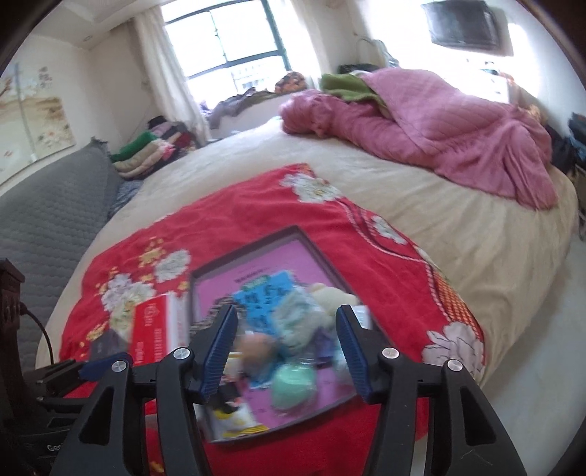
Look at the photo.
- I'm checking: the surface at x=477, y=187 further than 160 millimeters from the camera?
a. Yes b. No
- a.
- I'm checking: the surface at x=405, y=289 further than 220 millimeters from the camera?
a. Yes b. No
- a.
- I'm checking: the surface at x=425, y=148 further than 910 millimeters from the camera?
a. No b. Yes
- a.
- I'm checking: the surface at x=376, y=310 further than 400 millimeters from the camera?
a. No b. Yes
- a.
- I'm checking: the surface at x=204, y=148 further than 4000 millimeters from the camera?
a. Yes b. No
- b.
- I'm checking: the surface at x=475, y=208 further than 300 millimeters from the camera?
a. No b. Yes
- b.
